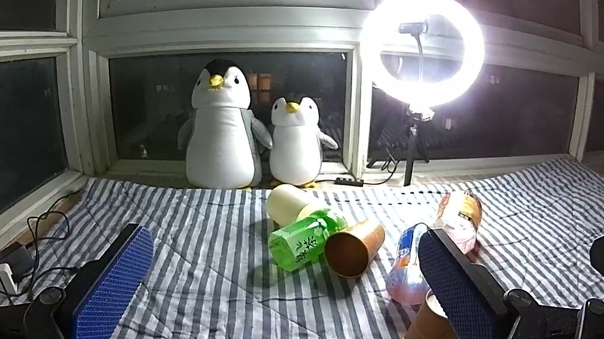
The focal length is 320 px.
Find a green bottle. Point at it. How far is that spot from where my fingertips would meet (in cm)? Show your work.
Where the fingertips would meet: at (285, 215), depth ≈ 13.1 cm
Green bottle: at (297, 244), depth ≈ 44.0 cm
Forward = object depth − fingertip depth = 44.0 − 13.1 = 30.9 cm
Right of the fingertips ≈ 1.7 cm
Down from the fingertips ≈ 12.5 cm
Total distance = √(forward² + right² + down²) = √(30.9² + 1.7² + 12.5²) = 33.4 cm
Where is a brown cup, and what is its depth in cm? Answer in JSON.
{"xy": [350, 249], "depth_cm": 44.3}
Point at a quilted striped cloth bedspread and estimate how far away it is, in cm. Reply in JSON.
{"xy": [224, 329], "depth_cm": 33.2}
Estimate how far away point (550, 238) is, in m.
0.449
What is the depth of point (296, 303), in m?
0.384
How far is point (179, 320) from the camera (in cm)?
33.7
